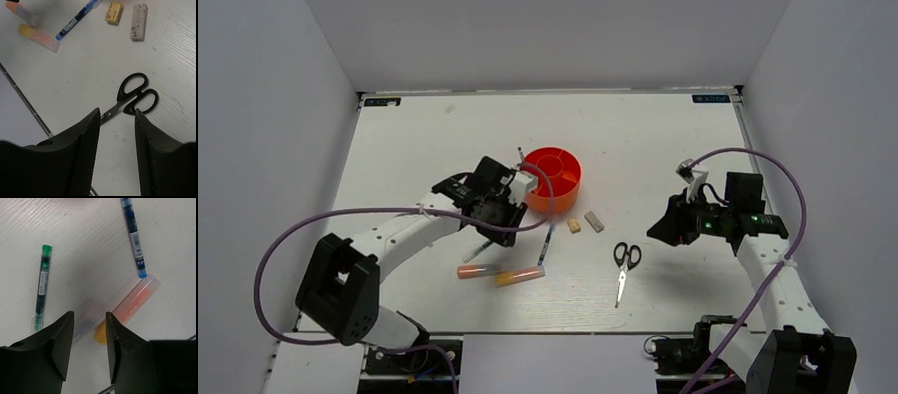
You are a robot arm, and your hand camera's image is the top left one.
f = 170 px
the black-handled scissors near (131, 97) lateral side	Right
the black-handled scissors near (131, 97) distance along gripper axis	8.4 cm
